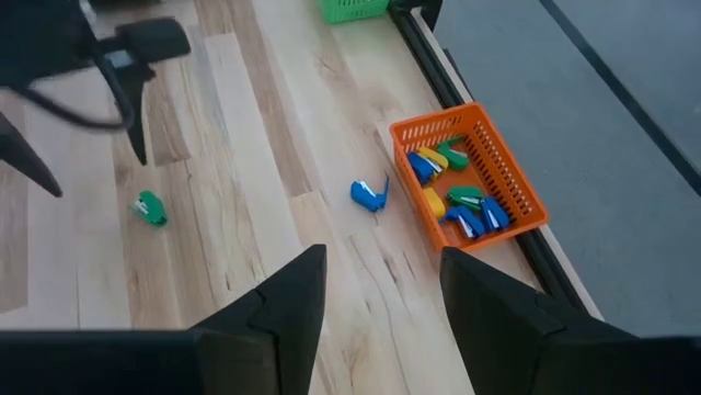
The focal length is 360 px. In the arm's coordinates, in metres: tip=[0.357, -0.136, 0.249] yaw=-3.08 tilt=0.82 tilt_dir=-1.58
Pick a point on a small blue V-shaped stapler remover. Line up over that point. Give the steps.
Small blue V-shaped stapler remover: pixel (370, 199)
Going straight down, the gripper lands at: (341, 337)
Error right in the picture ≈ 0.029 m
Error up in the picture ≈ 0.140 m
Picture right, in the arm's axes = (cos(yaw), sin(yaw)) = (cos(-3.08), sin(-3.08)) = (-0.998, -0.062)
Picture up, in the arm's axes = (-sin(yaw), cos(yaw)) = (0.062, -0.998)
Move = error right × picture right + error up × picture up = 0.029 × (-0.998, -0.062) + 0.140 × (0.062, -0.998) = (-0.020, -0.142) m
New position = tip + move = (0.357, -0.136) + (-0.020, -0.142) = (0.337, -0.278) m
Distance to move = √((-0.020)² + (-0.142)²) = 0.143 m
Lined up before the move (within 0.02 m)? 0.143 ≥ 0.02, so no
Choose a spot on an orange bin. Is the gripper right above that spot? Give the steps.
Orange bin: pixel (493, 173)
Going straight down, the gripper lands at: (341, 337)
Error right in the picture ≈ 0.167 m
Error up in the picture ≈ 0.171 m
Picture right, in the arm's axes = (cos(yaw), sin(yaw)) = (cos(-3.08), sin(-3.08)) = (-0.998, -0.062)
Picture up, in the arm's axes = (-sin(yaw), cos(yaw)) = (0.062, -0.998)
Move = error right × picture right + error up × picture up = 0.167 × (-0.998, -0.062) + 0.171 × (0.062, -0.998) = (-0.156, -0.181) m
New position = tip + move = (0.357, -0.136) + (-0.156, -0.181) = (0.201, -0.317) m
Distance to move = √((-0.156)² + (-0.181)²) = 0.239 m
Lined up (within 0.02 m)? 0.239 ≥ 0.02, so no
